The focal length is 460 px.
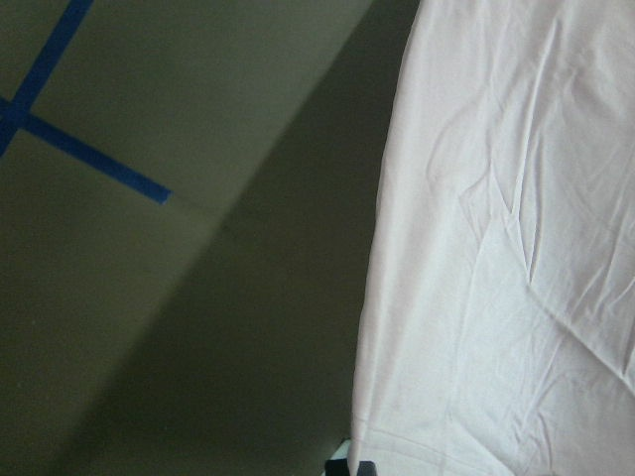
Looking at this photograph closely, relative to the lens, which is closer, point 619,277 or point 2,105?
point 2,105

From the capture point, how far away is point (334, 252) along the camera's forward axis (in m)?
0.30

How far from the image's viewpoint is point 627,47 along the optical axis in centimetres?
30.7

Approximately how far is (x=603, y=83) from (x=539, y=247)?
121 mm

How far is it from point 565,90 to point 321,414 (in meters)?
0.27

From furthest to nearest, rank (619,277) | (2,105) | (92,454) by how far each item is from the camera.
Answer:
(619,277) → (92,454) → (2,105)

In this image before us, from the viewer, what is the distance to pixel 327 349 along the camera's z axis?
0.30m

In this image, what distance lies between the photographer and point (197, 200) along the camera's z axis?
11.16 inches

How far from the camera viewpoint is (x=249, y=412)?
0.993ft

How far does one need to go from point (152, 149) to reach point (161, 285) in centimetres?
8.3

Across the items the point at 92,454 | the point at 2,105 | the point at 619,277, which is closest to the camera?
the point at 2,105

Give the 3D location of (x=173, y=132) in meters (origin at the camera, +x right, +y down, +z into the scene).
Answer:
(-0.088, -0.066, 0.279)

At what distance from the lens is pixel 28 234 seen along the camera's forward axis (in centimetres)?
26.6

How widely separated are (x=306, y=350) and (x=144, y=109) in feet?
0.59

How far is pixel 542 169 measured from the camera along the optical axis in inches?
11.74

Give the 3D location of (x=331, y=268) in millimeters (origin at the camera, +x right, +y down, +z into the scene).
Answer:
(9, 18, 301)

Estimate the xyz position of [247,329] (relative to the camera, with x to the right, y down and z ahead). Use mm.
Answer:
(-45, 57, 296)

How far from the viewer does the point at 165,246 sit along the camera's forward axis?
282 millimetres

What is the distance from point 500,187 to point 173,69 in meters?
0.21

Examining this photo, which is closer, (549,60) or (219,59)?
(219,59)

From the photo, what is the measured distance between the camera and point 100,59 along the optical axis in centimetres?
26.8
